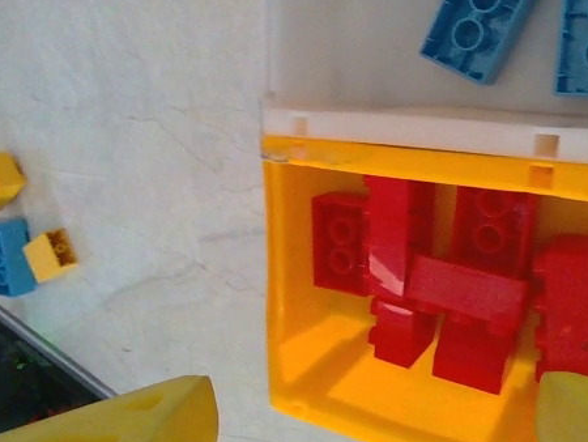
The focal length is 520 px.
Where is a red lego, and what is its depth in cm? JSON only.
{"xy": [339, 212], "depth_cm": 25.4}
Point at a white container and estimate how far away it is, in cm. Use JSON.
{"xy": [350, 80], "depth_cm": 26.7}
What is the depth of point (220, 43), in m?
0.302
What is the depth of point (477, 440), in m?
0.193
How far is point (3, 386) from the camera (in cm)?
43.0
